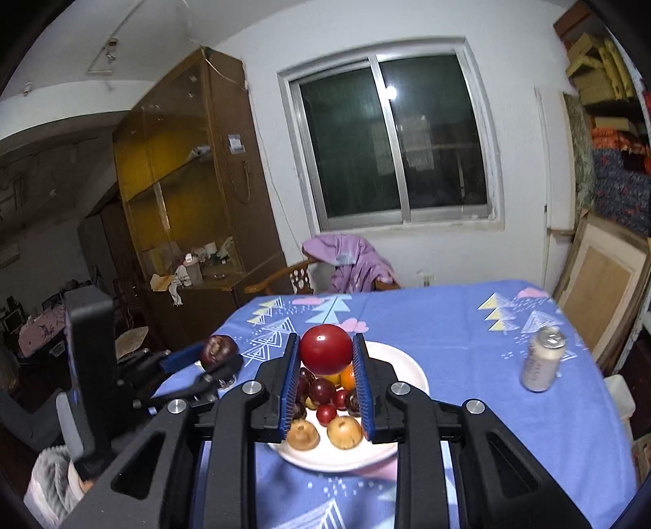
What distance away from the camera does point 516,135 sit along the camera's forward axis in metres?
0.879

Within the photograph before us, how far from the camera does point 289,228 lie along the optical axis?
1576mm

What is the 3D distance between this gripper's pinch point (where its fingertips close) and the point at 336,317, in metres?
0.481

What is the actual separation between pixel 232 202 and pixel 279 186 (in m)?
0.376

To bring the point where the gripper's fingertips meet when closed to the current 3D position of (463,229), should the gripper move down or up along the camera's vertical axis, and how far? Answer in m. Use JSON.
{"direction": "up", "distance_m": 0.302}

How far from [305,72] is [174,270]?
1643mm

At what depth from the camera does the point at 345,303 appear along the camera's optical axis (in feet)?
2.131

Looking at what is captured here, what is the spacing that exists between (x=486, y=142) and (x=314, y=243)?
1.144 meters

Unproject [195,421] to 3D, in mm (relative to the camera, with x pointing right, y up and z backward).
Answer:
(-44, -48, -66)

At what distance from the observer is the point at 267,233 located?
149.9 cm

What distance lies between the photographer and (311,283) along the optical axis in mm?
1580

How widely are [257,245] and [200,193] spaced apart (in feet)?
2.133

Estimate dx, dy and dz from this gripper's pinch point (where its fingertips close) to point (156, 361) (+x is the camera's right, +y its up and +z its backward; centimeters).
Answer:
(-15.8, -4.0, -5.3)

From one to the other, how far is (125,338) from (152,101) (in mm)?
1743

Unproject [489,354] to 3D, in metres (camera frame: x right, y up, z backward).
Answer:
(0.291, -0.138, -0.367)

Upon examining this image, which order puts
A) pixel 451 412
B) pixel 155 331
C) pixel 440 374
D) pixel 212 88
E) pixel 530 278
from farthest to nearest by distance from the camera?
1. pixel 155 331
2. pixel 530 278
3. pixel 212 88
4. pixel 440 374
5. pixel 451 412

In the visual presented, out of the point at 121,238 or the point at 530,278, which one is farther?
the point at 121,238

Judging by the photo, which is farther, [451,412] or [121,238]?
[121,238]

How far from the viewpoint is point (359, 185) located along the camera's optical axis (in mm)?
1477

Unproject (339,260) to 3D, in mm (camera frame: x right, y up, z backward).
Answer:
(62, 83, -1216)

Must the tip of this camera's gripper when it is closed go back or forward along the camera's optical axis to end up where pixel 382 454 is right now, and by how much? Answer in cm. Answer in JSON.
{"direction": "forward", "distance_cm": 10.6}

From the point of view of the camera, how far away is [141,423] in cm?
10.6

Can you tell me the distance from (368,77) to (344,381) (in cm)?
158.4

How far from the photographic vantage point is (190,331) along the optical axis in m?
1.450

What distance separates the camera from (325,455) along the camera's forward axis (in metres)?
0.269

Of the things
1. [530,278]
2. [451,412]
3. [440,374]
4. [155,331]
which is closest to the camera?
[451,412]
